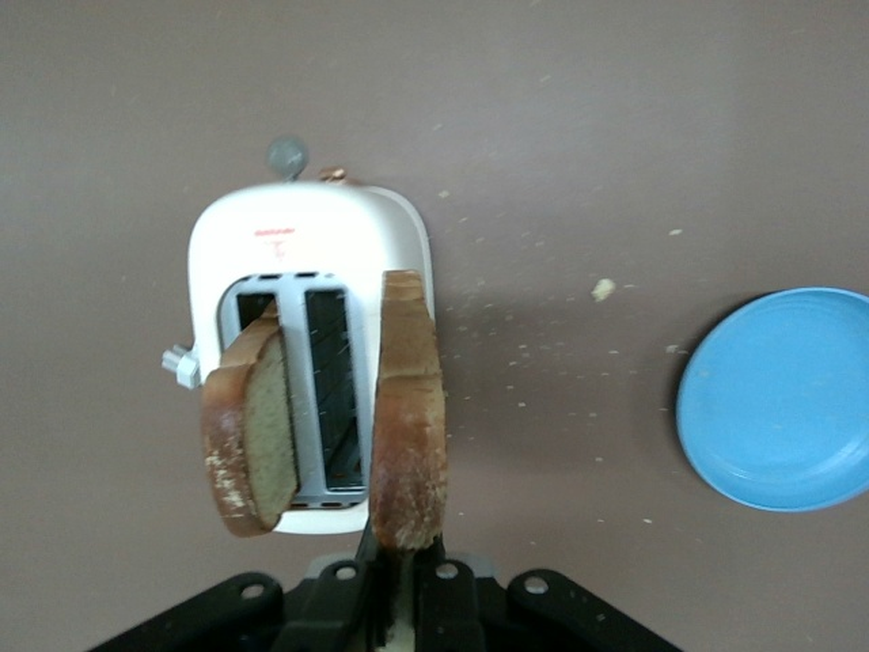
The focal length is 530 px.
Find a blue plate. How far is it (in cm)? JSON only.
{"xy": [774, 393], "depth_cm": 45.6}
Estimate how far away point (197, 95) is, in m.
0.440
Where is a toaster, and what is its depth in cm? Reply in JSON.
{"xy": [308, 247], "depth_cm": 29.7}
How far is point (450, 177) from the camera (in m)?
0.441
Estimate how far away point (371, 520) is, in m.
0.128
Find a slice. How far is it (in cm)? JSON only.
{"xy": [246, 397], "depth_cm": 25.7}
